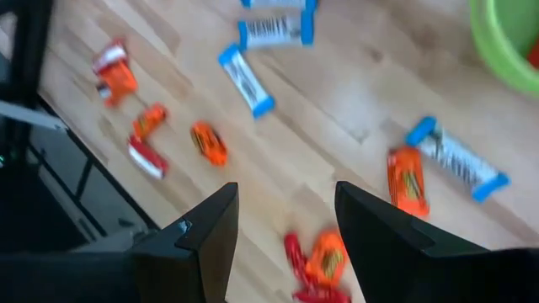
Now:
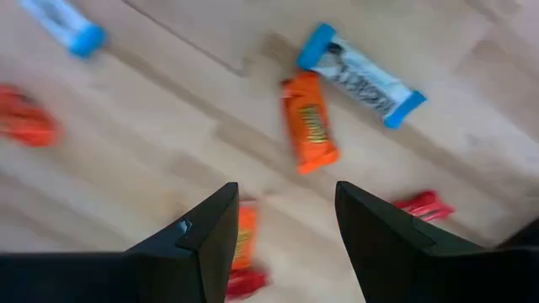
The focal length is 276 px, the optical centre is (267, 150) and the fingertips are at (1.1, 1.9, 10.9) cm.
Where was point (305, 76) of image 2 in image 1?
[409, 149]
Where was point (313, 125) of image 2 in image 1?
[410, 185]
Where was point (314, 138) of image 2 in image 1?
[410, 195]
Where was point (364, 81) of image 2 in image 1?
[456, 160]
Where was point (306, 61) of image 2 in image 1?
[412, 139]
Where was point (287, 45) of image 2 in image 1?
[399, 126]
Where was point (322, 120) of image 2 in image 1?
[418, 183]
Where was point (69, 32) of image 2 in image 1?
[254, 99]
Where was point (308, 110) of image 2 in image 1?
[408, 174]
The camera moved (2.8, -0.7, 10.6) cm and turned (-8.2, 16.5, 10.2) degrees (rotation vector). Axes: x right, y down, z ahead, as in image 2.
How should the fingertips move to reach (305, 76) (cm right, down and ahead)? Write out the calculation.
Match in image 1: (409, 149)
Lens distortion: small
With the camera's turn undone = (409, 149) rotated by (8.2, -16.5, -10.2) degrees = (315, 95)
Disparity in y = 95 - 76 = 19 px
Pixels from centre = 95 - 150 = -55 px
Depth = (focal length * move down - pixels from centre * move ahead) / disparity = (276 * (-0.7) - (-55) * 10.6) / 19 = (-193.2 - (-583)) / 19 = 389.8 / 19 = 20.5 cm
Right of the camera = (x - centre x) * depth / focal length = (305 - 267) * 20.5 / 276 = 2.8 cm
Down from the camera = (y - centre y) * depth / focal length = (76 - 150) * 20.5 / 276 = -5.5 cm
Offset = (right, down, depth) - fingertips = (2.8, -5.5, 20.5) - (1.1, 1.9, 10.9) = (1.7, -7.4, 9.6) cm
Between the fingers? no
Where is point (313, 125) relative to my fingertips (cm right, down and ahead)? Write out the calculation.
Match in image 1: (410, 185)
Lens distortion: small
With the camera's turn undone = (410, 185) rotated by (8.2, -16.5, -10.2) degrees = (320, 127)
Disparity in x = 320 - 313 = 7 px, too small to triangulate
Depth ≈ 21.0 cm
Right of the camera = (x - centre x) * depth / focal length = (313 - 267) * 21.0 / 276 = 3.5 cm
Down from the camera = (y - centre y) * depth / focal length = (125 - 150) * 21.0 / 276 = -1.9 cm
Offset = (right, down, depth) - fingertips = (3.5, -1.9, 21.0) - (1.1, 1.9, 10.9) = (2.4, -3.8, 10.1) cm
Between the fingers? no
